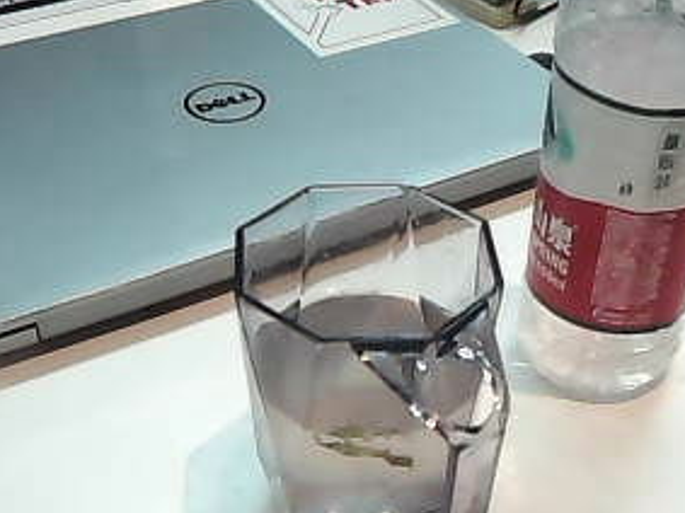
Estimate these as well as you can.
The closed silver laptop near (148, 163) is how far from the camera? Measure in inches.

~20.2 inches.

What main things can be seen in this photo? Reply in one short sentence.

There is a closed Dell laptop, a see-through cup with a handle, and a clear bottle with a red and white label.

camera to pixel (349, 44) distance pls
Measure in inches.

~23.9 inches.

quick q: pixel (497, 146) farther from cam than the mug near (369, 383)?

Yes.

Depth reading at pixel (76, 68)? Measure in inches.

~23.0 inches.

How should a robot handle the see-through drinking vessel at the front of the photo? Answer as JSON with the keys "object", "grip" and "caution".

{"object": "see-through cup", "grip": "hold gently by the handle or sides", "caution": "keep upright and move slowly to avoid spilling the liquid"}

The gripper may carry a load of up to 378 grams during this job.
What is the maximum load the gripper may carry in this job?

378 grams

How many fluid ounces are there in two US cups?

Two US cups hold 16 US fluid ounces.

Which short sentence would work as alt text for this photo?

A clear, faceted cup of liquid stands on a white table near a closed laptop and a plastic bottle.

